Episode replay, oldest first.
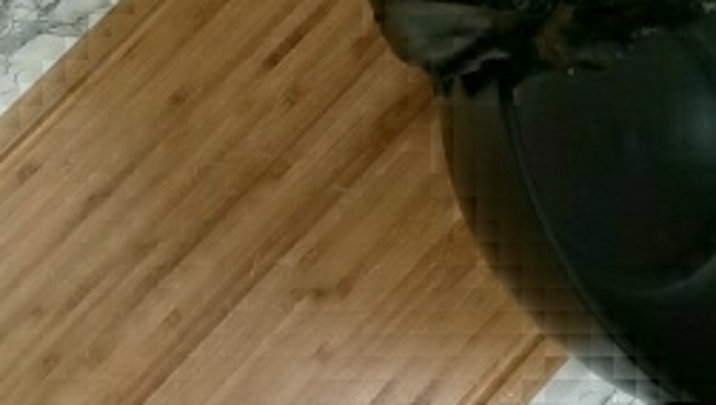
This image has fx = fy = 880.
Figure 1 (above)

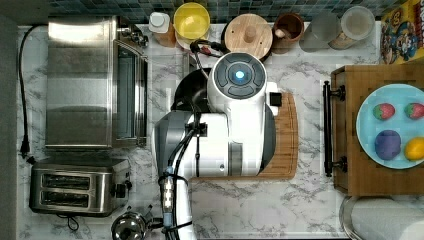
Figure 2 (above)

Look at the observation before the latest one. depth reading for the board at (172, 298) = 44 centimetres
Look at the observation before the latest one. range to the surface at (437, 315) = 44 centimetres
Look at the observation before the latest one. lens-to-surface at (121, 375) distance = 43 centimetres
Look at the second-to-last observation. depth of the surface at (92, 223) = 45 centimetres
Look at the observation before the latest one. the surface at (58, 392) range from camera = 43 centimetres
